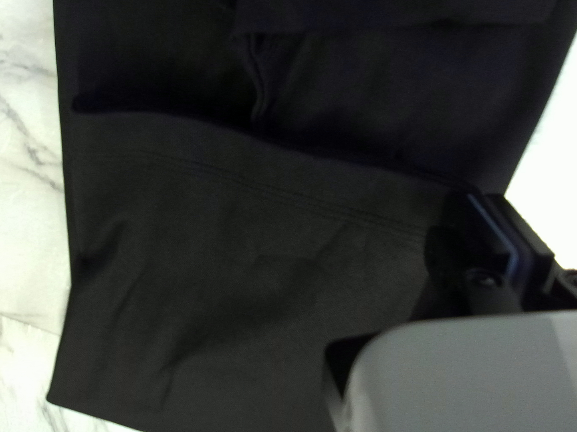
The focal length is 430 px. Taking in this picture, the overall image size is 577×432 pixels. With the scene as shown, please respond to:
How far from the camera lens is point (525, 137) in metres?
0.17

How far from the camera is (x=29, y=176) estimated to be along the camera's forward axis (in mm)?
242

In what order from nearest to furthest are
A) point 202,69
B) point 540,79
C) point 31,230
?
point 540,79 → point 202,69 → point 31,230

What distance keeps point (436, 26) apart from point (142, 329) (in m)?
0.21

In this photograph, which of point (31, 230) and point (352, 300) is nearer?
point (352, 300)

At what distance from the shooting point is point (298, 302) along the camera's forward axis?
0.21 metres

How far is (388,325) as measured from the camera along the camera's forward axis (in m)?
0.21

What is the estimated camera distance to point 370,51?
17.7cm

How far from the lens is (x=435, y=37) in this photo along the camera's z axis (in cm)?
17.0

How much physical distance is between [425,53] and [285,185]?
7.7 centimetres

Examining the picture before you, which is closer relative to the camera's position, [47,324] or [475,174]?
[475,174]

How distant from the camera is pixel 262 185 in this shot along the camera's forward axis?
7.70 inches

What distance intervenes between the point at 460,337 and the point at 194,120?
0.492 ft

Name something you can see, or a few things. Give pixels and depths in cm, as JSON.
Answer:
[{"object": "hem", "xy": [260, 192], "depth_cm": 19.7}]

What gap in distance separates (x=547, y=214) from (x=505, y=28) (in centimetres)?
7.8

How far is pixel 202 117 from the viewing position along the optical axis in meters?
0.20

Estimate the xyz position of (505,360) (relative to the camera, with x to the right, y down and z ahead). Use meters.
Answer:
(0.037, 0.025, 0.074)

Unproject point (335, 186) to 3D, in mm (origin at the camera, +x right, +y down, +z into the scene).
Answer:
(20, -13, 187)
